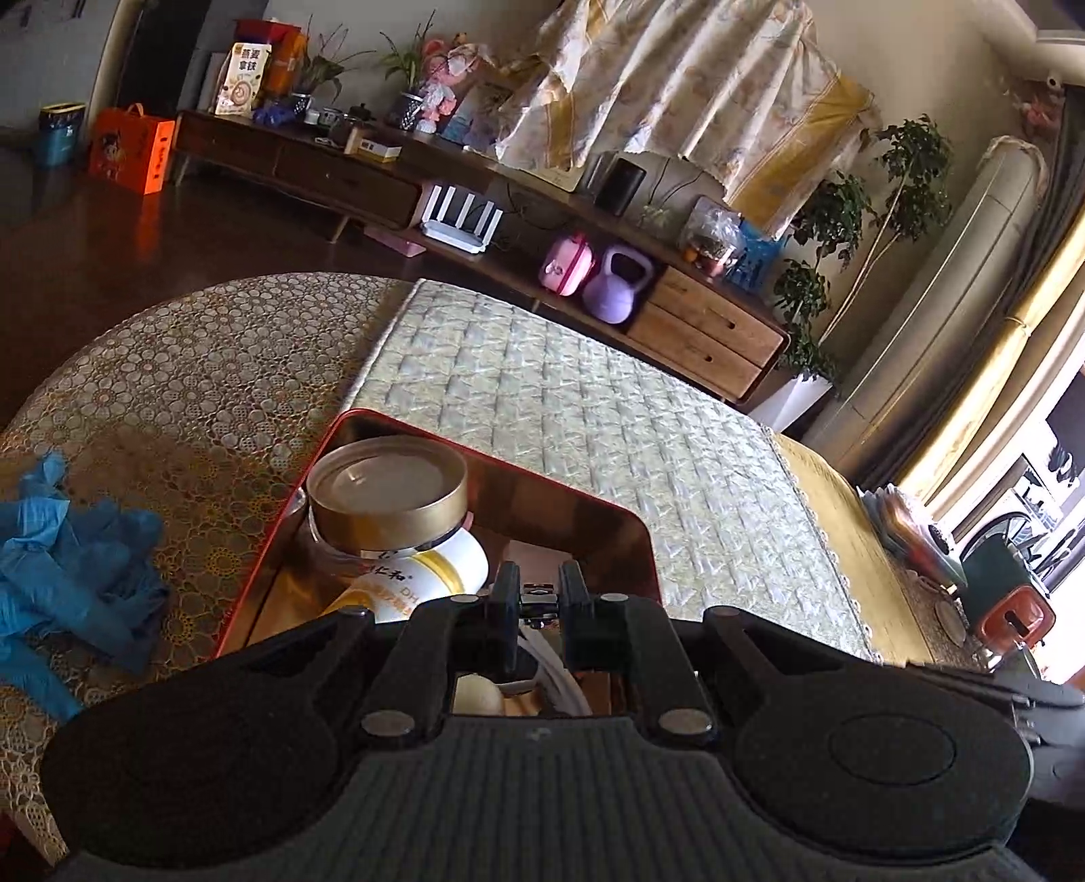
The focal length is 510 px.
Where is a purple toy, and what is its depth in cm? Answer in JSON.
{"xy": [608, 295], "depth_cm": 162.1}
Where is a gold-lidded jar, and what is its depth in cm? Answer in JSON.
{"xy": [382, 497], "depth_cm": 20.7}
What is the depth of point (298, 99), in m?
1.47
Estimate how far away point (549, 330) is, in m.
0.56
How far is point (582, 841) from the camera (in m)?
0.04
